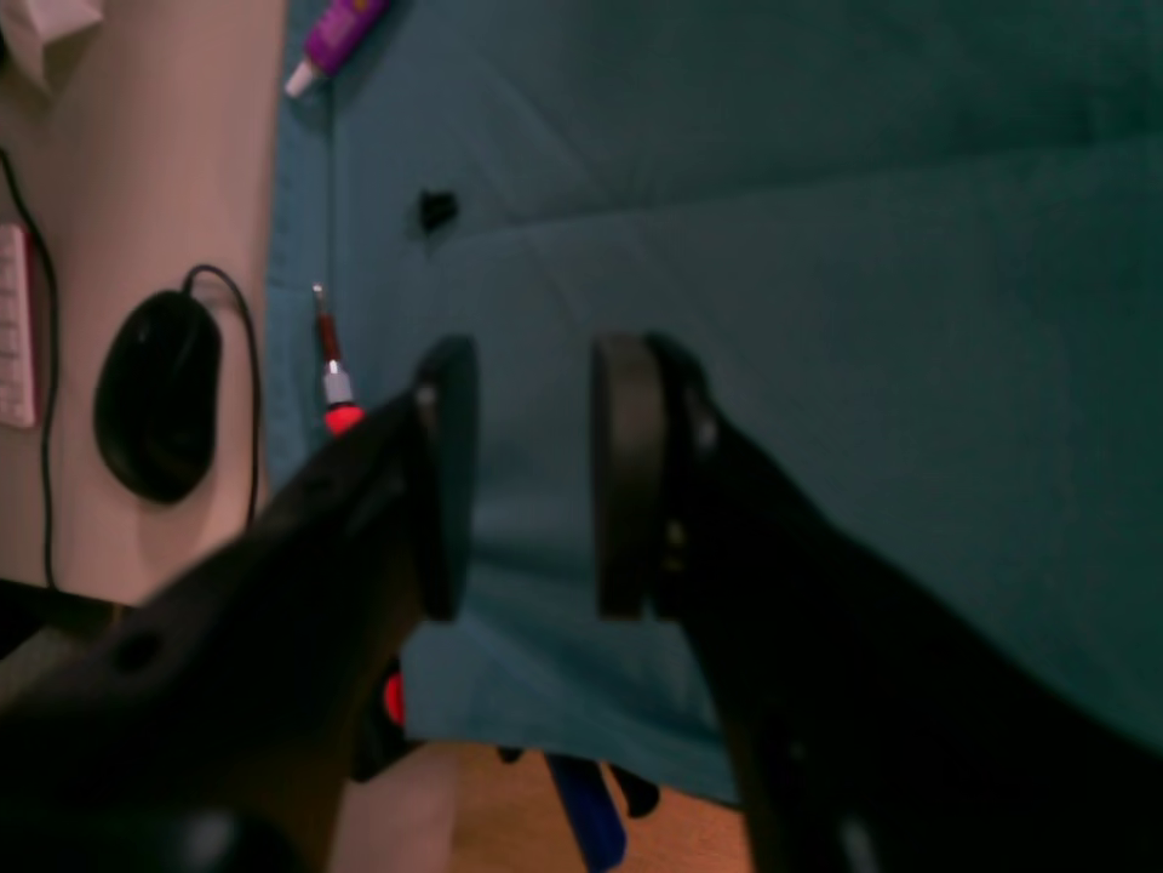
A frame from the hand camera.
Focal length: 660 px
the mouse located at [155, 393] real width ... 5.7 centimetres
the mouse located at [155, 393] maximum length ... 10.3 centimetres
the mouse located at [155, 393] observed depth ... 31.4 centimetres
